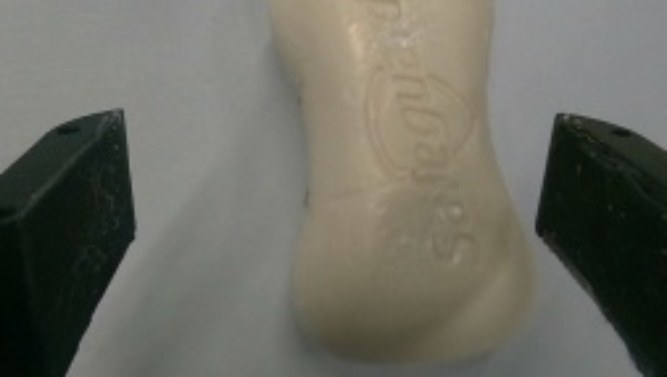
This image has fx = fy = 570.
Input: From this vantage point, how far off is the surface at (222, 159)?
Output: 13.7cm
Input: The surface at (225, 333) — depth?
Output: 13.3cm
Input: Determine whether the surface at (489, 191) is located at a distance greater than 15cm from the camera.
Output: no
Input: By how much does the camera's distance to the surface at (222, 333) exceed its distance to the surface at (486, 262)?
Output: 2.1cm
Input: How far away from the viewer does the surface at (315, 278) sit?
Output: 11.4cm
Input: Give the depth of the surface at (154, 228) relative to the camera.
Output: 13.3cm
